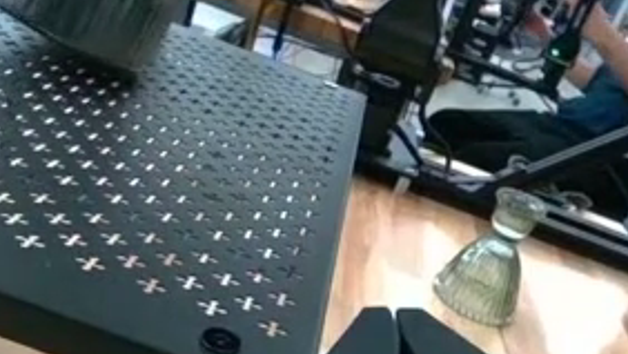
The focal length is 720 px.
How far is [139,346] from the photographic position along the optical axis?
16.4cm

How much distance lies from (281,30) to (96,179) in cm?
133.7

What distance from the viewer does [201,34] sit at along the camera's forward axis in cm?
42.0

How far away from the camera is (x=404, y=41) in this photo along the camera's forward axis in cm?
72.7

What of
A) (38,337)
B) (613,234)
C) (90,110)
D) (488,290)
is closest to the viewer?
(38,337)

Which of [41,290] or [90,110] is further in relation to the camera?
[90,110]

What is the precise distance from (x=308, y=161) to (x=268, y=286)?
0.10m

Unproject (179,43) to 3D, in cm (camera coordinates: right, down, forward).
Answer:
(-7.0, -6.9, 38.6)

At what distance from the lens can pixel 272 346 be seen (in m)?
0.18

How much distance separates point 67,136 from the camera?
0.793 ft

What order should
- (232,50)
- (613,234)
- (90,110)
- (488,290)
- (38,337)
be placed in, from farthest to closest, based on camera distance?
(613,234) > (488,290) > (232,50) > (90,110) > (38,337)

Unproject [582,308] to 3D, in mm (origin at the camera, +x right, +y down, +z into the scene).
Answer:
(251, 123, 662)

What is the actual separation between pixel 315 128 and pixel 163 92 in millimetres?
72

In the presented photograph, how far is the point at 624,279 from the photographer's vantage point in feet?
2.54

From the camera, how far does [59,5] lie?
0.952 feet

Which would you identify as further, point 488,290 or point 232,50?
point 488,290

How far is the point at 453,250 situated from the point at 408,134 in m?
0.17

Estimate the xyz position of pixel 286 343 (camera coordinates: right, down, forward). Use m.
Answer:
(-0.007, 0.042, 0.179)

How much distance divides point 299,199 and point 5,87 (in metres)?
0.11

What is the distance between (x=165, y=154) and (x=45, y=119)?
0.138ft

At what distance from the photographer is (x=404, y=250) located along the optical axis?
652mm

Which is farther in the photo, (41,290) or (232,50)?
(232,50)

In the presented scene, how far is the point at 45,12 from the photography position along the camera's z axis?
290 millimetres
